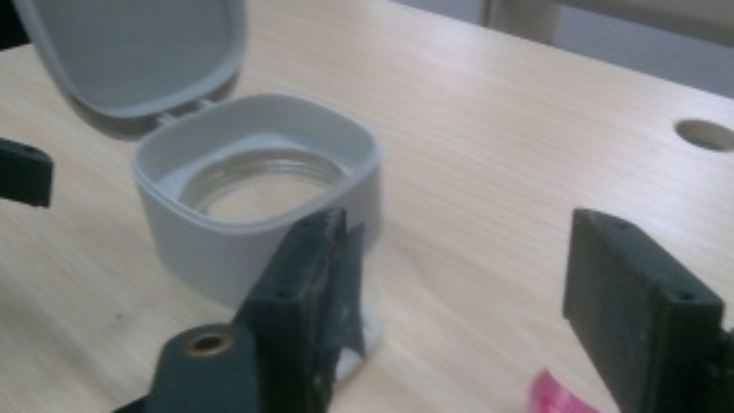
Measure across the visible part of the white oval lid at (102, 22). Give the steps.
Actual size ≈ 7.7 cm
Edge pixels: (23, 22), (244, 22)
Size in pixels = 244 − 23 = 221 px
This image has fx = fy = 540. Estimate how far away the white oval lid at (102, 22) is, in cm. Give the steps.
Depth = focal length × actual size ÷ size in pixels = 540 × 7.7 ÷ 221 = 18.8 cm
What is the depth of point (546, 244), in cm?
31.2
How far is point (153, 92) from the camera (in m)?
0.198
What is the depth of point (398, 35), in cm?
55.8
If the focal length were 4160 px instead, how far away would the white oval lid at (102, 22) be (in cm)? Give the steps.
Depth = focal length × actual size ÷ size in pixels = 4160 × 7.7 ÷ 221 = 144.9 cm
